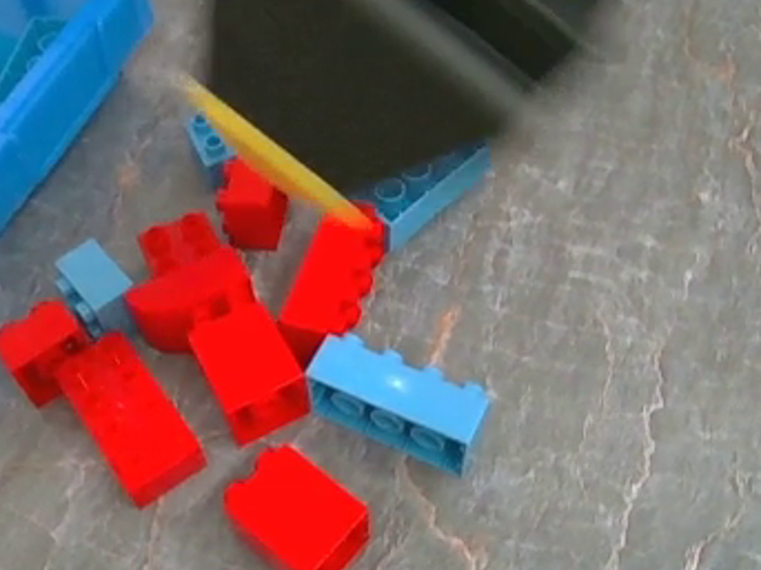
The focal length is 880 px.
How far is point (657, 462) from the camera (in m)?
0.318
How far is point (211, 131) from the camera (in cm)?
40.1
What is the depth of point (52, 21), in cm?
44.3
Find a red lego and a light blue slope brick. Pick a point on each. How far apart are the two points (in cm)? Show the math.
Red lego: at (293, 513), depth ≈ 29.1 cm
Light blue slope brick: at (393, 402), depth ≈ 30.8 cm
Difference across the image ≈ 5.1 cm
Depth difference = 30.8 - 29.1 = 1.7 cm
Total distance = sqrt(difference across the image^2 + depth difference^2) = sqrt(5.1^2 + 1.7^2) = 5.4 cm
